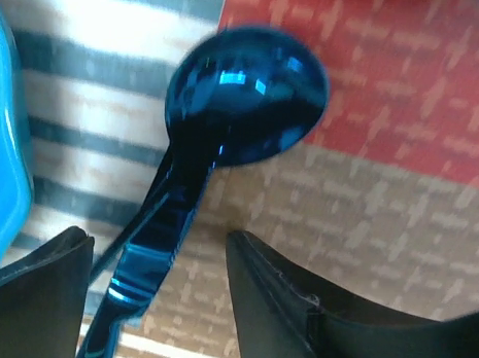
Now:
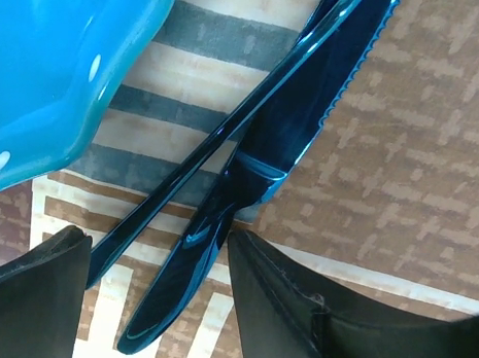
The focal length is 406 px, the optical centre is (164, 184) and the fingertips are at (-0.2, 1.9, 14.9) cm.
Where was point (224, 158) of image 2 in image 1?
[106, 284]
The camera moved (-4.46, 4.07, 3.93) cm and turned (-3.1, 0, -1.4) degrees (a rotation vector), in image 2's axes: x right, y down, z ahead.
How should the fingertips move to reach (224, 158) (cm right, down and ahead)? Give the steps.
In image 1: (106, 284)
Lens distortion: small
With the camera's turn undone = (106, 284) rotated by (3.1, 0, 1.4) degrees = (105, 260)
Shift in x = 105 - 224 = -119 px
Pixels from centre = 105 - 164 = -59 px
Depth = (focal length · move right - pixels from centre · move ahead) / shift = (406 · (-4.46) - (-59) · 3.93) / (-119) = (-1810.76 - (-231.87)) / (-119) = -1578.89 / (-119) = 13.3 cm
Right of the camera = (x - centre x) · depth / focal length = (224 - 164) · 13.3 / 406 = 2.0 cm
Down from the camera = (y - centre y) · depth / focal length = (158 - 184) · 13.3 / 406 = -0.9 cm
From the fingertips = (right, down, depth) - fingertips = (2.0, -0.9, 13.3) - (-0.2, 1.9, 14.9) = (2.2, -2.8, -1.6) cm
Is that point where the fingertips would close? no
